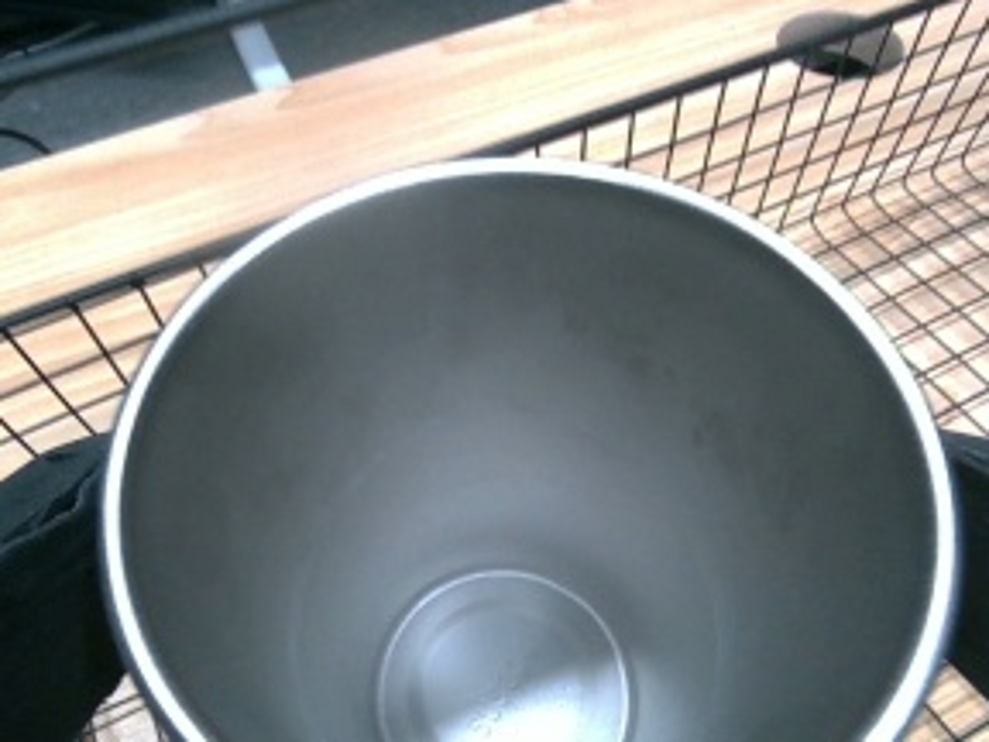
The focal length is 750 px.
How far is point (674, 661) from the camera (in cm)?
12.6
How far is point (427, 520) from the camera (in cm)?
15.3
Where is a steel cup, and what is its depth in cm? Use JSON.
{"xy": [527, 496], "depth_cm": 15.3}
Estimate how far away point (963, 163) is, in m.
0.259
